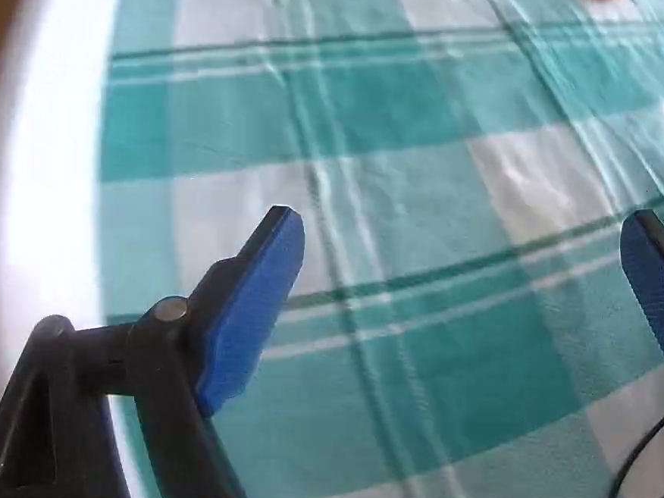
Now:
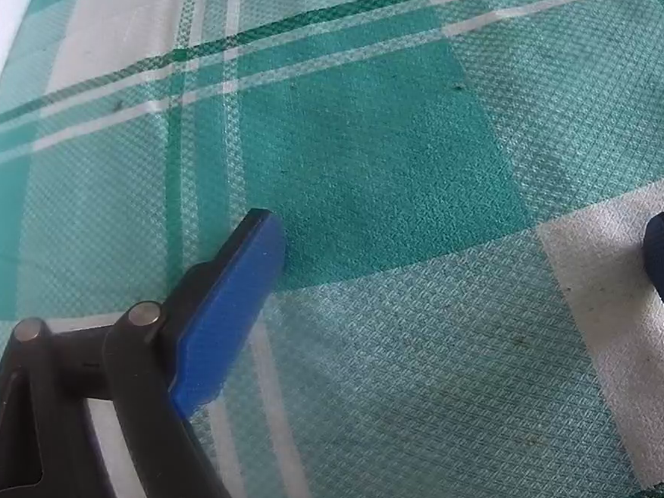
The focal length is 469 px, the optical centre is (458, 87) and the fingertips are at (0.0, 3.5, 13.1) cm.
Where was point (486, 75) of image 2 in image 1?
[445, 79]
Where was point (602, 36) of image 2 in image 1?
[497, 70]
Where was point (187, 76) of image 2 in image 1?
[289, 55]
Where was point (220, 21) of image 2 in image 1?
[302, 29]
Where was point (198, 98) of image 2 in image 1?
[300, 67]
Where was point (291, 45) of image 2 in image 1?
[348, 50]
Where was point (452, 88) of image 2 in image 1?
[429, 82]
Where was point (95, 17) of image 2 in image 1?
[203, 5]
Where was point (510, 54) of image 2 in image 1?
[455, 71]
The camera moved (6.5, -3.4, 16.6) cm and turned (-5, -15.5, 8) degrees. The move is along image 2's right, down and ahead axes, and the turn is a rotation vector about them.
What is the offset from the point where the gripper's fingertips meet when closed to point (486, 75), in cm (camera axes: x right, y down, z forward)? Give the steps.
Match in image 1: (445, 79)
Lens distortion: small
With the camera's turn undone = (445, 79) rotated by (5, 15.5, -8) degrees = (570, 30)
Parallax in x = 570 - 486 = 84 px
Pixels from centre = 570 - 458 = 112 px
Depth = (focal length × move right - pixels from centre × move ahead) / parallax = (469 × 6.5 - 112 × 16.6) / 84 = (3048.5 - 1859.2) / 84 = 1189.3 / 84 = 14.2 cm
Right of the camera = (x - centre x) × depth / focal length = (486 - 458) × 14.2 / 469 = 0.8 cm
Down from the camera = (y - centre y) × depth / focal length = (75 - 87) × 14.2 / 469 = -0.4 cm
Offset = (right, down, depth) - fingertips = (0.8, -0.4, 14.2) - (0.0, 3.5, 13.1) = (0.8, -3.9, 1.1) cm
If I closed now, would that point be between the fingertips? no
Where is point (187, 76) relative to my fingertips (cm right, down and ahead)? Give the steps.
Match in image 1: (289, 55)
Lens distortion: too large to triangulate
Depth by eye ≈ 14.8 cm
Right of the camera ≈ -9.7 cm
Down from the camera ≈ -0.4 cm
Offset = (right, down, depth) - fingertips = (-9.7, -0.4, 14.8) - (0.0, 3.5, 13.1) = (-9.7, -3.9, 1.7) cm
If I closed now, would that point be between the fingertips? no
